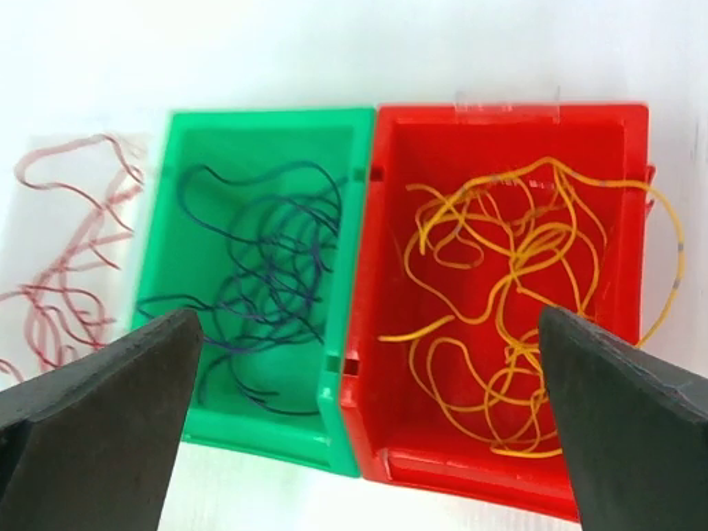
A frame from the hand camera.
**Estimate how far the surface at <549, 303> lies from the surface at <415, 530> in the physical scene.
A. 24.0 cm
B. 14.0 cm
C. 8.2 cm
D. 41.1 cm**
B.

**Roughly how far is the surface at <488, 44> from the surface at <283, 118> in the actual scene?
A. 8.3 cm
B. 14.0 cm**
B.

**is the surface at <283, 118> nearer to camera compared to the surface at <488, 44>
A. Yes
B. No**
A.

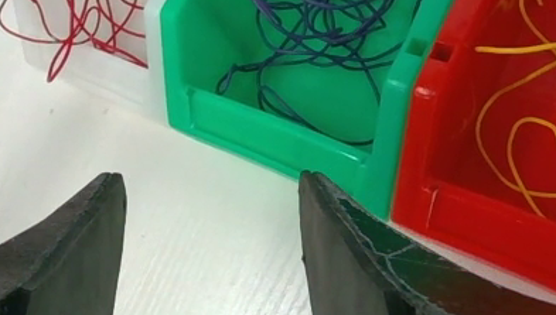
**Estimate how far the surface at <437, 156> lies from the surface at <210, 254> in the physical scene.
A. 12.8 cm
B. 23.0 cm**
A.

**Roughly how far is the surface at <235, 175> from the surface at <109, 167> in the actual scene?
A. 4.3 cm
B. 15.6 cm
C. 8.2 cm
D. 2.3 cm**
C.

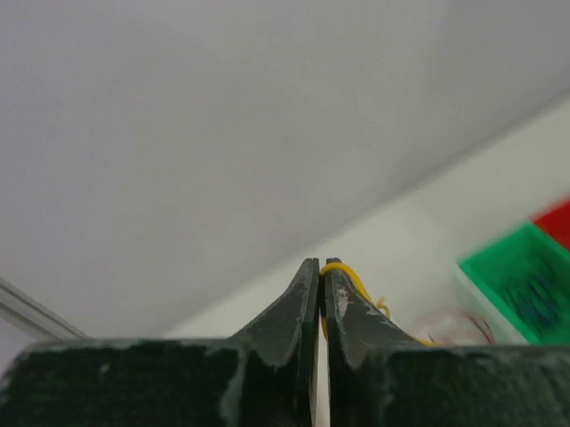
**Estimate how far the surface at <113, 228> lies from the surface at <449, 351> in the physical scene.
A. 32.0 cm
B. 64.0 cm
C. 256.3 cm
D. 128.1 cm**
B.

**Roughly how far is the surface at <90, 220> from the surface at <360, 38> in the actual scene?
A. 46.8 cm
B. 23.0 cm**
A.

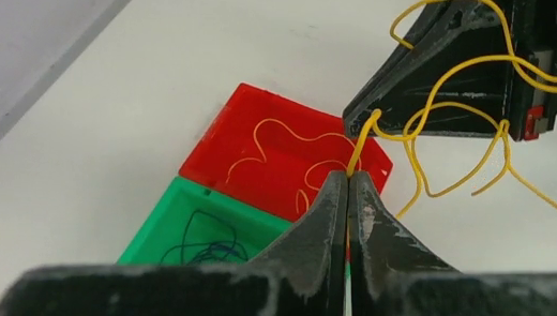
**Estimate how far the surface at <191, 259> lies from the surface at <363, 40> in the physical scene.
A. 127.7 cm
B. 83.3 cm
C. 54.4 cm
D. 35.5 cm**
D.

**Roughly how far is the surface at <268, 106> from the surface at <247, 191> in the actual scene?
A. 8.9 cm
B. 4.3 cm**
A.

